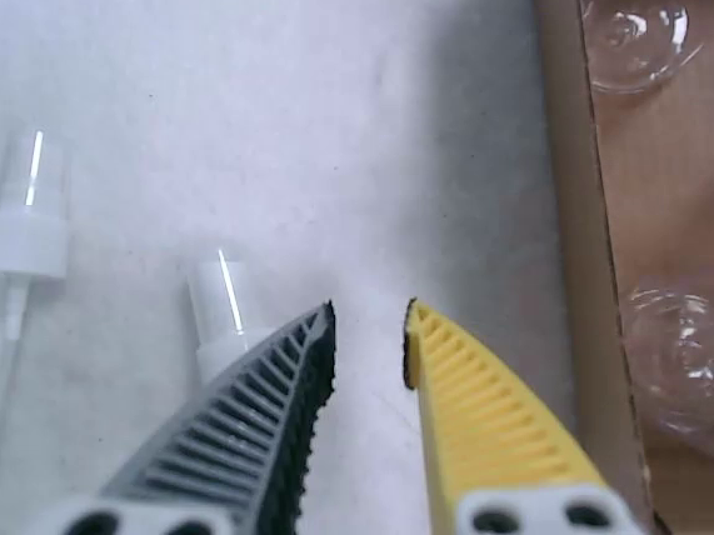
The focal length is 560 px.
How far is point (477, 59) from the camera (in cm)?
17.3
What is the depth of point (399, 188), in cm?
16.8
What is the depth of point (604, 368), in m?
0.120
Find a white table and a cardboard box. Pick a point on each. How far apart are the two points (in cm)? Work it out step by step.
White table: pixel (229, 60), depth ~ 18.1 cm
Cardboard box: pixel (567, 185), depth ~ 14.5 cm
Gap across the image ~ 10.5 cm
Depth gap = 18.1 - 14.5 = 3.6 cm
Straight-line distance = sqrt(gap across the image**2 + depth gap**2) = sqrt(10.5**2 + 3.6**2) = 11.1 cm
